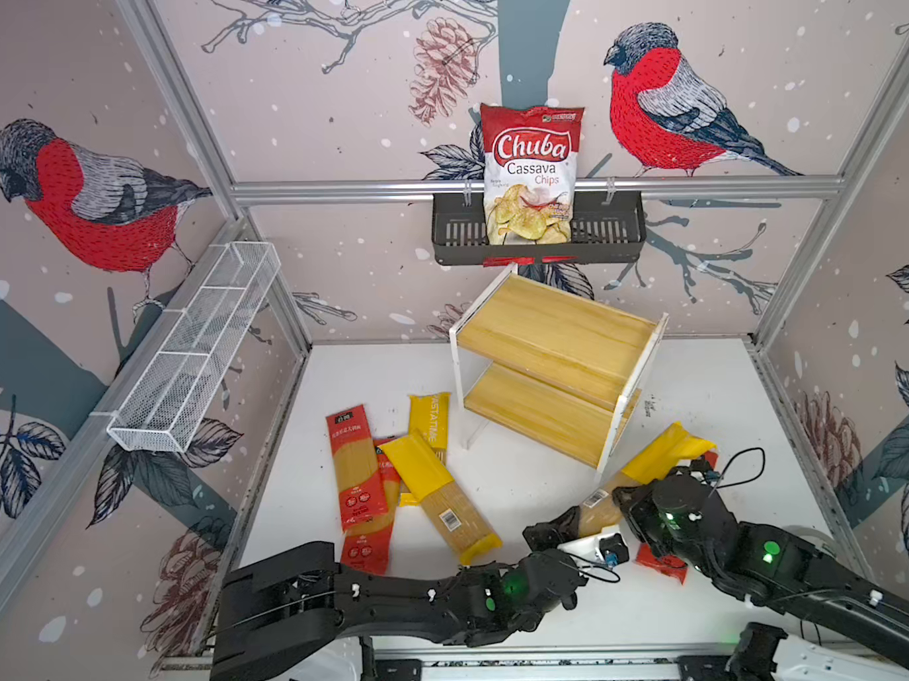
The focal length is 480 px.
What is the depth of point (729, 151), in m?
0.925
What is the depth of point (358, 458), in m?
0.986
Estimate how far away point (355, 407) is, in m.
1.084
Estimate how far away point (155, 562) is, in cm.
77.6
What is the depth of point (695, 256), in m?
1.106
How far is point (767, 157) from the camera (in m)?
0.929
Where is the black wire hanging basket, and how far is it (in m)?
(601, 231), 1.085 m
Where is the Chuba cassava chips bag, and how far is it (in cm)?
(531, 153), 85.2 cm
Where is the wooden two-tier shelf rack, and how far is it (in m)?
(558, 369), 0.737 m
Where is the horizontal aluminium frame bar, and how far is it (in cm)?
(578, 184), 89.1 cm
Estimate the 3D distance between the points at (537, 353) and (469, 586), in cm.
35.5
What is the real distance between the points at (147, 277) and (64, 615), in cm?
48.9
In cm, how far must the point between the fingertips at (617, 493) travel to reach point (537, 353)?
25.7
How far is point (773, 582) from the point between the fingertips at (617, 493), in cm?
28.1
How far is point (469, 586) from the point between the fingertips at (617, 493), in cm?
29.2
